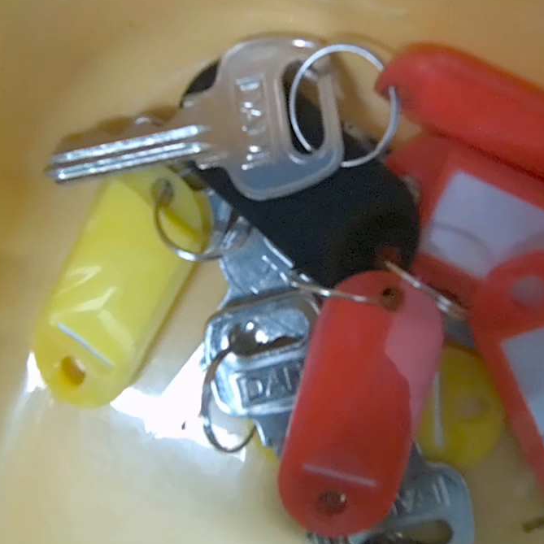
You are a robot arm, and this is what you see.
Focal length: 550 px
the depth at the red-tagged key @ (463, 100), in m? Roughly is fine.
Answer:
Around 0.09 m.
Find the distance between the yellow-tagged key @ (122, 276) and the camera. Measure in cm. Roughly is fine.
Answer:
Around 10 cm.
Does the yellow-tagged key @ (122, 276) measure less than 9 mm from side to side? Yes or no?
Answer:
No.
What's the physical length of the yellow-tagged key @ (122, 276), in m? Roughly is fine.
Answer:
Around 0.05 m.
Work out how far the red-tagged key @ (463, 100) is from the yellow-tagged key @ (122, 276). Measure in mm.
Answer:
Around 67 mm.
